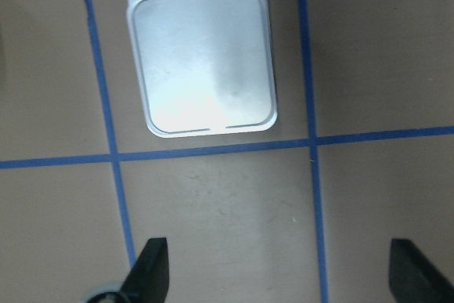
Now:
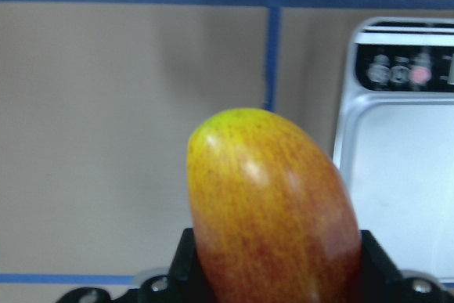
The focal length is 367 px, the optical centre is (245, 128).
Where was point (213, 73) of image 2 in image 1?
[47, 1]
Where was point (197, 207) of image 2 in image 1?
out of view
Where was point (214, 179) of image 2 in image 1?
out of view
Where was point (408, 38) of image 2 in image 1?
out of view
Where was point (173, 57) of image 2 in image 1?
out of view
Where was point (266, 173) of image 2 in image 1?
out of view
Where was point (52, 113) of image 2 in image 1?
out of view
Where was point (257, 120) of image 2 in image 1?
out of view
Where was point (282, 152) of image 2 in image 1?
out of view
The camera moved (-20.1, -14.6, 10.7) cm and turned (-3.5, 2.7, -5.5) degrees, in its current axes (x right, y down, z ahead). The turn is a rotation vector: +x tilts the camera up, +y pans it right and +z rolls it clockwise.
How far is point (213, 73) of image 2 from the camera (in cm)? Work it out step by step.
Same point in image 1: (47, 1)
Lens distortion: small
Corrected for the turn = (47, 1) rotated by (3.5, -2.7, 5.5) degrees = (34, -49)
Parallax in x = 34 - 213 = -179 px
Pixels from centre = 34 - 245 = -211 px
Depth = (focal length * move right - pixels from centre * move ahead) / parallax = (367 * (-20.1) - (-211) * 10.7) / (-179) = (-7376.7 - (-2257.7)) / (-179) = -5119 / (-179) = 28.6 cm
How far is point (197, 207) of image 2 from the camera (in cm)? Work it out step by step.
Same point in image 1: out of view, so can't triangulate
Depth by eye ≈ 13.5 cm
